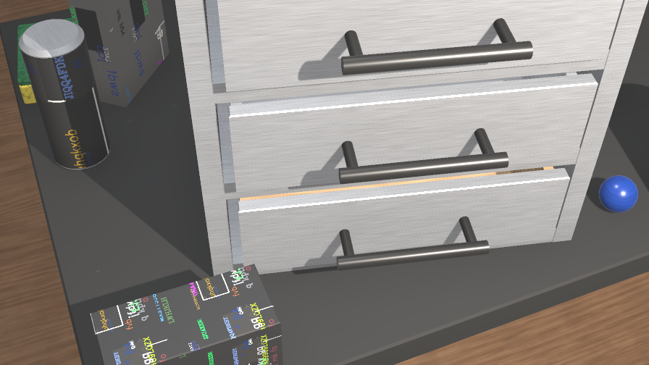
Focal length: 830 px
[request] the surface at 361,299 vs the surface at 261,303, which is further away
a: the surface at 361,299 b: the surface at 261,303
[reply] a: the surface at 361,299
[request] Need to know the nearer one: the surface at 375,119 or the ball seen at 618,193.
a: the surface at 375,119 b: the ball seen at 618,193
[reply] a: the surface at 375,119
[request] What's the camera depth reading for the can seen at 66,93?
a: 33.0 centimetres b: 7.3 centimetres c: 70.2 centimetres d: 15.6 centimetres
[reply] c: 70.2 centimetres
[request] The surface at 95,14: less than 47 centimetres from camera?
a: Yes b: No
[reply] b: No
